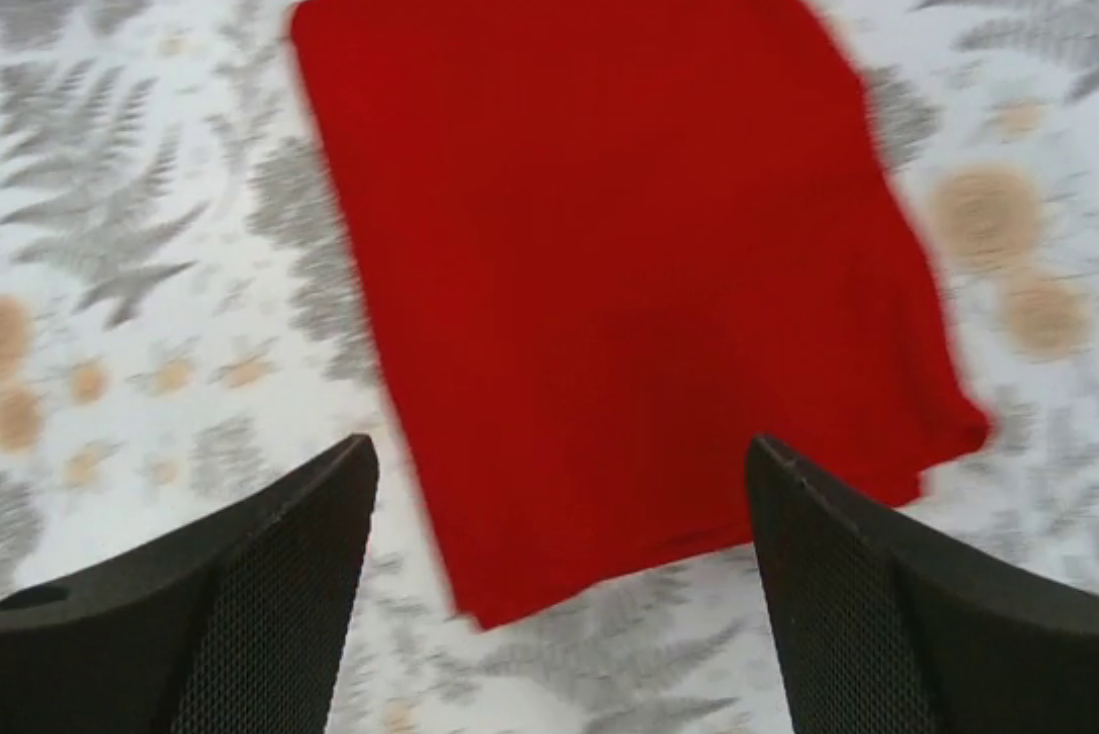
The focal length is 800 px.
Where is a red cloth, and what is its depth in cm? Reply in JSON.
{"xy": [639, 255], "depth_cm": 30.3}
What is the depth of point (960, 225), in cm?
29.1
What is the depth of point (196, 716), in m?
0.081
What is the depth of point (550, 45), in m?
0.324
